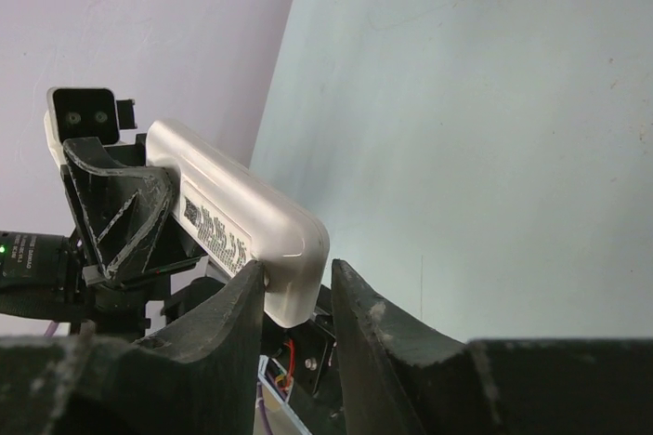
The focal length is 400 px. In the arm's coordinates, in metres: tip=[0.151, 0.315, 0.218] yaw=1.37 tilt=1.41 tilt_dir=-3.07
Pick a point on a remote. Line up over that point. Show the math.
Remote: pixel (237, 218)
Where the gripper would land: (573, 313)
Error right in the image ≈ -0.012 m
Error up in the image ≈ 0.021 m
Image right, in the arm's axes = (cos(yaw), sin(yaw)) = (cos(1.37), sin(1.37)) = (0.199, 0.980)
Image up, in the arm's axes = (-sin(yaw), cos(yaw)) = (-0.980, 0.199)
Move = error right · image right + error up · image up = -0.012 · (0.199, 0.980) + 0.021 · (-0.980, 0.199) = (-0.023, -0.008) m
Target = tip + move = (0.151, 0.315) + (-0.023, -0.008) = (0.128, 0.307) m
Length of the move = √((-0.023)² + (-0.008)²) = 0.024 m
Lined up before moving (within 0.02 m)? 0.024 ≥ 0.02, so no
